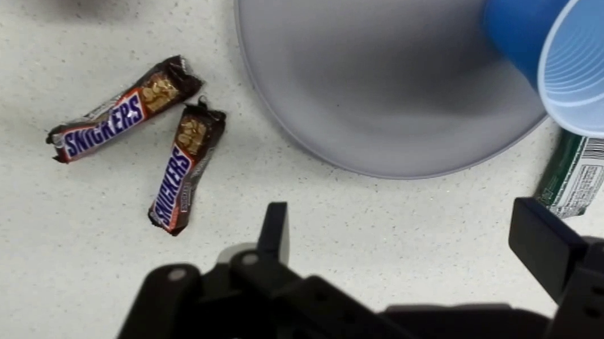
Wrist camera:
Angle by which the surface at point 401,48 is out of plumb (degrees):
89
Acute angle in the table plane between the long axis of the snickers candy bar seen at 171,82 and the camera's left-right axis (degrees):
28
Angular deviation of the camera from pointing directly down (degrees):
30
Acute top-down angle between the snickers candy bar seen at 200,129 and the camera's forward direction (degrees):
22
